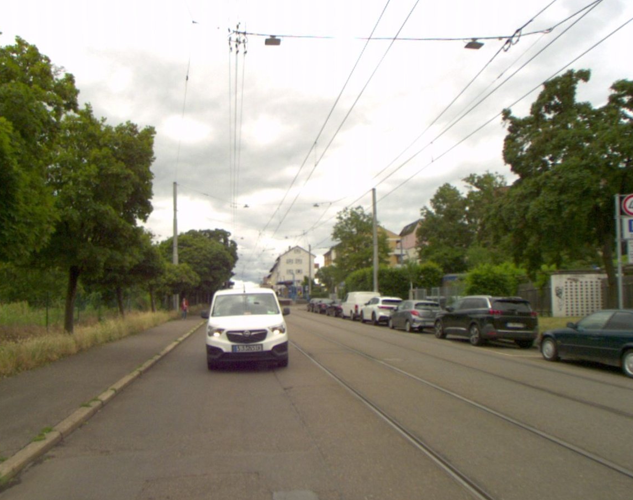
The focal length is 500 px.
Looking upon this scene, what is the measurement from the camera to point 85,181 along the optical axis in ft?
36.4

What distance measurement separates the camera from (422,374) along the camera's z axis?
1179cm

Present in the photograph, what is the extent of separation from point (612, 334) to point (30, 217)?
11.5m

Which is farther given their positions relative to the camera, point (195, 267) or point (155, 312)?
point (195, 267)

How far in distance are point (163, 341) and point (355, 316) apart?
1767 centimetres

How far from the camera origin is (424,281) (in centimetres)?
4334

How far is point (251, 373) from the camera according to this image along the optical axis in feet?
34.9

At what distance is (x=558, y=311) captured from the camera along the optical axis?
28.3 meters

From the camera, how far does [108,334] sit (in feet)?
52.6

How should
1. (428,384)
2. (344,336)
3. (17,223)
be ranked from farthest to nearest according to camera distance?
(344,336)
(428,384)
(17,223)

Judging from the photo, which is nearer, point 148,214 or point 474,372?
point 474,372

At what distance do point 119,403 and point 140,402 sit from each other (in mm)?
349

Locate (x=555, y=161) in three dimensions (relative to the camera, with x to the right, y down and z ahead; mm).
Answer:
(7616, -2790, 18286)

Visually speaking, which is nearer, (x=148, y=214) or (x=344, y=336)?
(x=148, y=214)

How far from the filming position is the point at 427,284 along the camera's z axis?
4200 cm

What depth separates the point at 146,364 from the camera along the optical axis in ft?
39.0

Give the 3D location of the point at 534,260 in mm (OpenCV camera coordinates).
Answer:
(8295, 526, 21256)

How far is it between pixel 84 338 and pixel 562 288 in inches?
953

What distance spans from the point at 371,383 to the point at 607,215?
15.6m

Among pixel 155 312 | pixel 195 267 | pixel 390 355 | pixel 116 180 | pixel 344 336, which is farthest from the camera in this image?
pixel 195 267

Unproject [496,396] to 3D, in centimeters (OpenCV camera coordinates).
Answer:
(312, 264, 937)

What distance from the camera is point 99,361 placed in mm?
12084

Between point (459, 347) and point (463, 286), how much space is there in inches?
521
